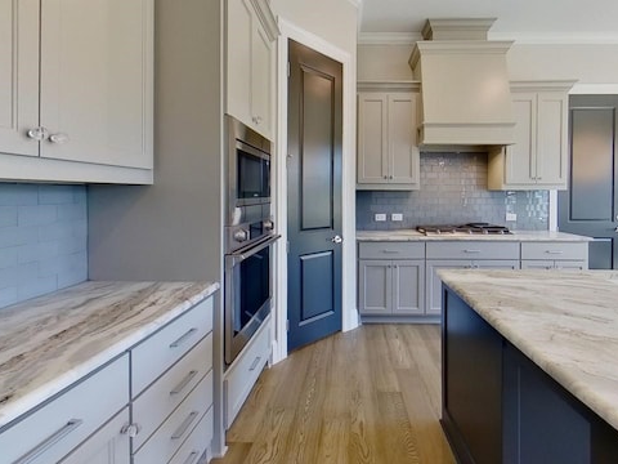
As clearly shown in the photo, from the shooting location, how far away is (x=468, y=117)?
449cm

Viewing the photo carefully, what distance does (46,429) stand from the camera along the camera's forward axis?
103 cm

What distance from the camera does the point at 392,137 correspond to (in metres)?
4.75

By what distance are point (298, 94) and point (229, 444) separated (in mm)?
2482

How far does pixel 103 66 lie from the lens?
67.3 inches

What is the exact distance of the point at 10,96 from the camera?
1.25m

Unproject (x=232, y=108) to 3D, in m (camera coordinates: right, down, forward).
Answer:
(-0.35, -0.57, 2.24)

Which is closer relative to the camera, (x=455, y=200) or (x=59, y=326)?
(x=59, y=326)

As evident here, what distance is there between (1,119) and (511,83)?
450 centimetres

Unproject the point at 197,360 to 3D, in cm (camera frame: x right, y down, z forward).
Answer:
(-45, 52, 196)

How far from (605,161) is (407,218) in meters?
2.25

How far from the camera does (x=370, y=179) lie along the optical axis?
478 centimetres

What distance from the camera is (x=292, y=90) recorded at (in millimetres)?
3599

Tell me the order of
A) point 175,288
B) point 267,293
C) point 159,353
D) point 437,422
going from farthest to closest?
point 267,293 → point 437,422 → point 175,288 → point 159,353

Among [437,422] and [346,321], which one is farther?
[346,321]

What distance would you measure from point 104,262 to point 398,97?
346 cm

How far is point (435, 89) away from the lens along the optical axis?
453 centimetres

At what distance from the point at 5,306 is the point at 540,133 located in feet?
15.1

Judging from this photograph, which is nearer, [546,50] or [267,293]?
[267,293]

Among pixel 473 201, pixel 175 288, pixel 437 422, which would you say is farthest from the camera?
pixel 473 201

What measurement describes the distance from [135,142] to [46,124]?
59cm

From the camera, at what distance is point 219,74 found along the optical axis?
2.11m

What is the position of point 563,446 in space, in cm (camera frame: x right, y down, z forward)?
(71, 60, 126)
